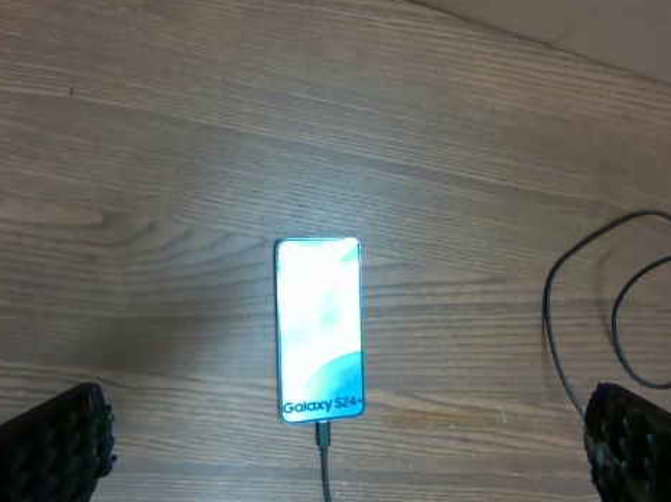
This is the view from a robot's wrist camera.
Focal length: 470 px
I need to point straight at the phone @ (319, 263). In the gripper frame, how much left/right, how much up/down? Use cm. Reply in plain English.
Move the gripper 1.3 centimeters to the left and 12.3 centimeters down.

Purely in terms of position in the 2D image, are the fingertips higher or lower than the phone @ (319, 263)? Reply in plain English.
The fingertips are lower in the 2D image.

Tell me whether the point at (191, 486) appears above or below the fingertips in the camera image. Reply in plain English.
In the camera image, the point at (191, 486) is below the fingertips.

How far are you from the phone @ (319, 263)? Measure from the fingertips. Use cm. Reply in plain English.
That's about 31.6 centimeters.

